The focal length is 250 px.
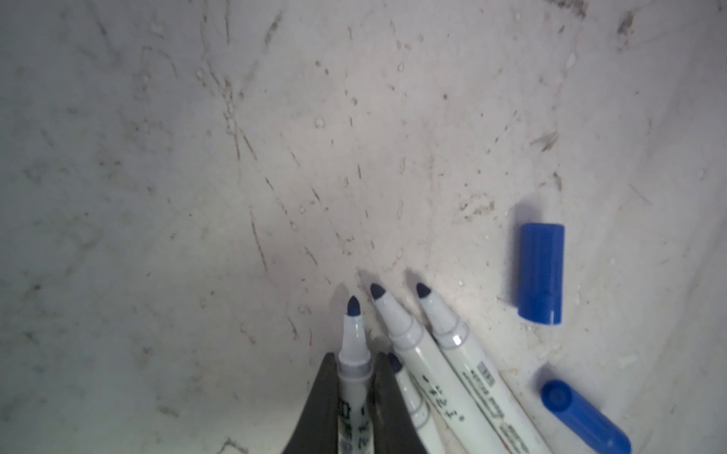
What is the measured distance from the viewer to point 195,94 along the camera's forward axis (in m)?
0.09

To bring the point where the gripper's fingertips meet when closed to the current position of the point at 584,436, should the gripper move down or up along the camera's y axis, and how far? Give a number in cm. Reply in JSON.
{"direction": "down", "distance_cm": 2.9}

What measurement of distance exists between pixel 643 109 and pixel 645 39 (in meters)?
0.03

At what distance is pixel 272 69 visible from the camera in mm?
87

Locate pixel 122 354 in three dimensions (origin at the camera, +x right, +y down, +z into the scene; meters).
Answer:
(-0.083, 0.043, 0.090)

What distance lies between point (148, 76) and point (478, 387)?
150 mm

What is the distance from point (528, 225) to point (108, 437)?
17.1cm

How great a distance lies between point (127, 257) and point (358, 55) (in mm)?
103

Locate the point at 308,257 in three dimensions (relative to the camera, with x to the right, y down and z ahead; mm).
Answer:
(-18, 12, 94)

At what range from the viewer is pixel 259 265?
9.3cm

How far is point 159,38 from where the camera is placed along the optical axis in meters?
0.08

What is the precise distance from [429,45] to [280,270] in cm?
9.3

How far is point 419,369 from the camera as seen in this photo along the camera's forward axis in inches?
3.58

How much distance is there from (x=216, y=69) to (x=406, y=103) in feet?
0.21

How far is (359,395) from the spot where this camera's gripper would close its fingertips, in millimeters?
13

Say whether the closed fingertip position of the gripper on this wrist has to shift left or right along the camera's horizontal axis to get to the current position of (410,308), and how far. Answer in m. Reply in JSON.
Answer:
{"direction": "right", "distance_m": 0.022}

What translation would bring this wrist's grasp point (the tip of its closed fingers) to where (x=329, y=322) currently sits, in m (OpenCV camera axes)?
(-0.010, -0.015, 0.003)

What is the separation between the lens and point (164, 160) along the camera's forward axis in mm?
86

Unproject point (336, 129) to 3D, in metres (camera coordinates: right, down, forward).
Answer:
(-0.007, -0.031, 0.091)

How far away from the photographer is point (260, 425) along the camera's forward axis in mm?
98

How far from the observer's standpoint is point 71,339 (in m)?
0.09

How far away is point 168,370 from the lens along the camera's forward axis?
9.3cm
